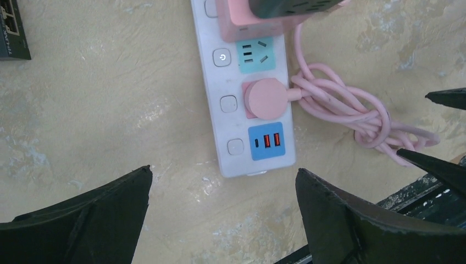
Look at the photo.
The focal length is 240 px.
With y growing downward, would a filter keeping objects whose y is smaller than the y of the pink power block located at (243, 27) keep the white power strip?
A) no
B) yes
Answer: A
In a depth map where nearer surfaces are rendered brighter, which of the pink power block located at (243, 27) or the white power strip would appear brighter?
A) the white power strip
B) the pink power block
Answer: B
